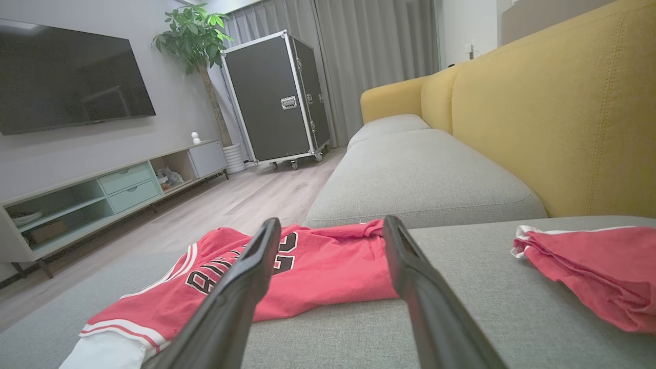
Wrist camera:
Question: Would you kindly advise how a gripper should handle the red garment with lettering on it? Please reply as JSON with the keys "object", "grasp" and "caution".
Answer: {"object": "red garment with lettering", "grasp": "pinch a raised fold of the fabric and lift slowly", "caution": "avoid pinching the seat fabric underneath or tugging hard on the cloth"}

Question: Estimate how far from the lens the spot at x=460, y=13 is. Report lengths in meters.
Answer: 1.94 m.

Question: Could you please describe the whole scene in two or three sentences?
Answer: This is a living room seen from just above a grey sofa seat with a yellow back, where red and white clothing is lying and two dark gripper fingers reach into view. A wall-mounted screen hangs above a low cabinet on the left. At the back are a leafy potted plant, a large black case on wheels and grey curtains.

Question: Now find how far the yellow backrest seen at x=553, y=117 is from the spot at x=423, y=98. Report lengths in meters.
Answer: 2.00 m.

Question: What is the distance between the camera and the yellow backrest seen at x=553, y=117? Report lengths in meters.
Answer: 0.50 m.

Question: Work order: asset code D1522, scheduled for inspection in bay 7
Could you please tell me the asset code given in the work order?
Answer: D1522

Question: Depth check: which is nearer the camera, the spot at x=483, y=346 or the spot at x=450, y=207?
Answer: The spot at x=483, y=346.

